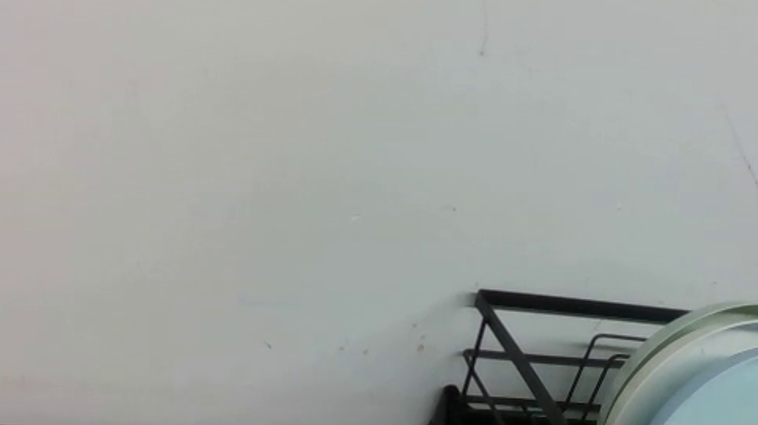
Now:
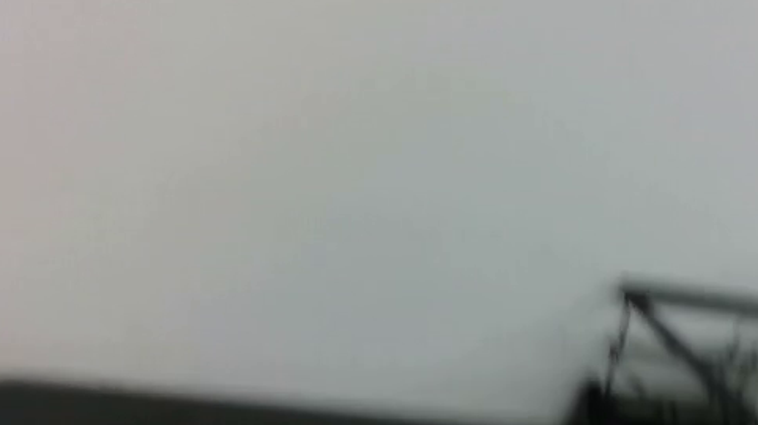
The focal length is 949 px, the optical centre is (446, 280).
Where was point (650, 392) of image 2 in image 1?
[508, 395]
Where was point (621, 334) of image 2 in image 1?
[477, 339]
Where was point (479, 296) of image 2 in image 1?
[332, 309]
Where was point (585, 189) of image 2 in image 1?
[441, 202]
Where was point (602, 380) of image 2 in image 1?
[460, 385]
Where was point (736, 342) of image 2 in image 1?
[594, 344]
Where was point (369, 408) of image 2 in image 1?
[216, 422]
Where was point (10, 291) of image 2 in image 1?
out of view
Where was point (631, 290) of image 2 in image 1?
[489, 300]
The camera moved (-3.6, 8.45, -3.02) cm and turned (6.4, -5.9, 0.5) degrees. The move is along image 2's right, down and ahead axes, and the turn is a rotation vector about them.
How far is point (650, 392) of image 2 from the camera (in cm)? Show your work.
In image 1: (508, 395)
Lens distortion: small
Corrected for the turn = (508, 395) rotated by (-6.4, 5.9, -0.5) degrees = (611, 506)
Parallax in y = 506 - 392 = 114 px
Pixels from centre = 506 - 280 = 226 px
Depth = (focal length * move down - pixels from centre * move ahead) / parallax = (949 * 8.45 - 226 * (-3.02)) / 114 = (8019.05 - (-682.52)) / 114 = 8701.57 / 114 = 76.3 cm
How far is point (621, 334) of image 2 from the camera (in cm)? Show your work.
In image 1: (477, 339)
Lens distortion: small
Corrected for the turn = (477, 339) rotated by (-6.4, 5.9, -0.5) degrees = (578, 447)
Parallax in y = 447 - 334 = 113 px
Pixels from centre = 447 - 280 = 167 px
Depth = (focal length * move down - pixels from centre * move ahead) / parallax = (949 * 8.45 - 167 * (-3.02)) / 113 = (8019.05 - (-504.34)) / 113 = 8523.39 / 113 = 75.4 cm
